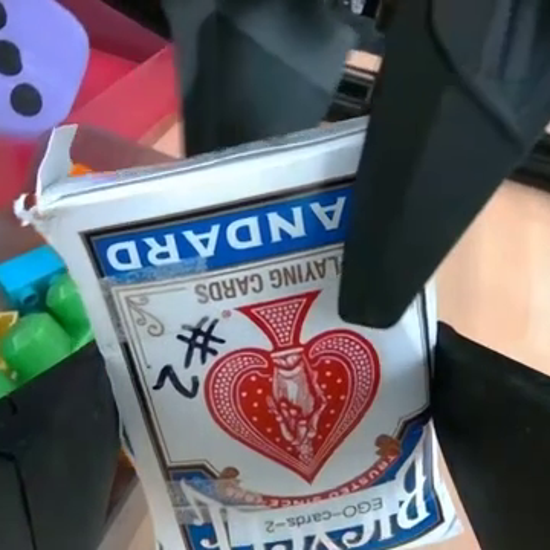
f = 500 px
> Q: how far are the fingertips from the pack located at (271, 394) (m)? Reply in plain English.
Measured from the fingertips, the pack located at (271, 394) is 0.018 metres away.
